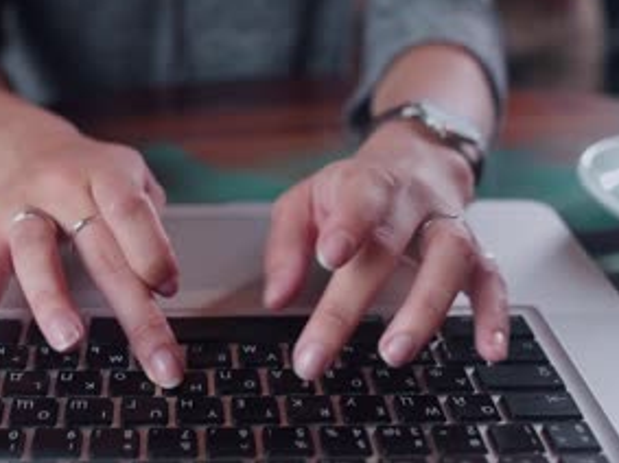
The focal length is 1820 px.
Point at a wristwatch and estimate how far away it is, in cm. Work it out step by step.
Location: (440, 129)
Endpoints: (392, 108), (484, 151)
Size in pixels = √((484 - 392)² + (151 - 108)²) = 102 px
Physical size ≈ 4.7 cm
Depth = focal length × physical size / size in pixels = 1820 × 4.7 / 102 = 83.9 cm
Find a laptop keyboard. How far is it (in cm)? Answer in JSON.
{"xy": [184, 426], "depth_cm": 63.0}
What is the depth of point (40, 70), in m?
1.084
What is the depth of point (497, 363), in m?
0.664
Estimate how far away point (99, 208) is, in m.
0.740
